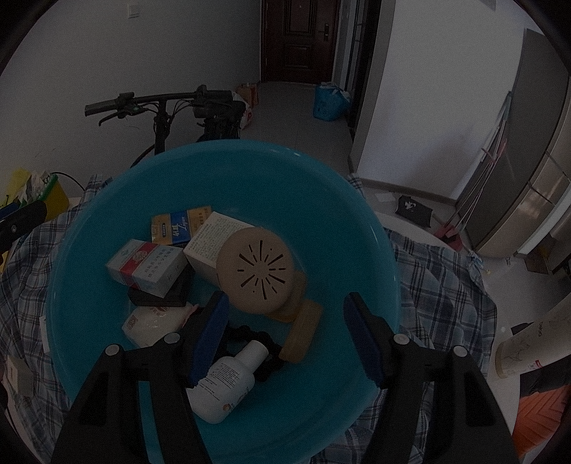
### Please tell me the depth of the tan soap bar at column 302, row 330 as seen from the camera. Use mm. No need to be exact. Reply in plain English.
It's 176 millimeters away.

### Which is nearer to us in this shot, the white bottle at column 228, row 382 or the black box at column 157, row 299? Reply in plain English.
The white bottle is nearer.

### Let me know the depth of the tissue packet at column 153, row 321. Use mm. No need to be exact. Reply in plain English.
I'd estimate 191 millimeters.

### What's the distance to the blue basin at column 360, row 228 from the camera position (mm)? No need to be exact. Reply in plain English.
It's about 188 millimeters away.

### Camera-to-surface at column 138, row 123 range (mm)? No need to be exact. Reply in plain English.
863 millimeters from the camera.

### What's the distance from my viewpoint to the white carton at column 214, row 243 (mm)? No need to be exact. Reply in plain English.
The camera is 210 millimeters from the white carton at column 214, row 243.

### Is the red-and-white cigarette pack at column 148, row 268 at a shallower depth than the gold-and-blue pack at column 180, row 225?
yes

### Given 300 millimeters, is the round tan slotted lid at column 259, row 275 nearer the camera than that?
yes

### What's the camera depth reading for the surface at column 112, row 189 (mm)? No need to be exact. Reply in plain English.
I'd estimate 211 millimeters.

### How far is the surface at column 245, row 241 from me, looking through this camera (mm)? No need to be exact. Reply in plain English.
Roughly 192 millimeters from the viewpoint.

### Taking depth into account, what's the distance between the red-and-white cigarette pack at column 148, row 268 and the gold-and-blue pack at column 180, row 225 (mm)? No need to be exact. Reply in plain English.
Somewhere around 87 millimeters.

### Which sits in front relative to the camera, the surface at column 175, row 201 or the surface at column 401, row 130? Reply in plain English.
I'd say the surface at column 175, row 201.

